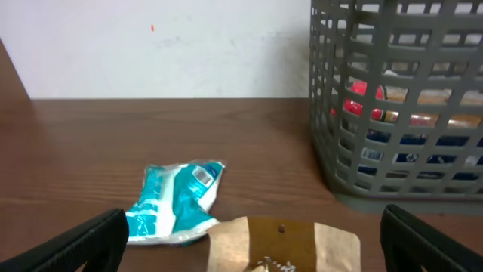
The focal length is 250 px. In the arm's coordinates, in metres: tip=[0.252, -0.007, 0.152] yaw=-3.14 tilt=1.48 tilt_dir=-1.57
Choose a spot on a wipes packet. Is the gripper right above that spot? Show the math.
Wipes packet: at (170, 219)
Spot straight below the gripper: below the picture
Gap right in the picture ≈ -0.077 m
Gap up in the picture ≈ 0.109 m
Picture right, in the arm's axes = (cos(yaw), sin(yaw)) = (cos(-3.14), sin(-3.14)) = (-1.000, -0.002)
Picture up, in the arm's axes = (-sin(yaw), cos(yaw)) = (0.002, -1.000)
Move = gap right × picture right + gap up × picture up = -0.077 × (-1.000, -0.002) + 0.109 × (0.002, -1.000) = (0.077, -0.109) m
New position = tip + move = (0.252, -0.007) + (0.077, -0.109) = (0.329, -0.116) m
Length of the move = √(0.077² + (-0.109)²) = 0.133 m
Lined up (within 0.02 m)? 0.133 ≥ 0.02, so no
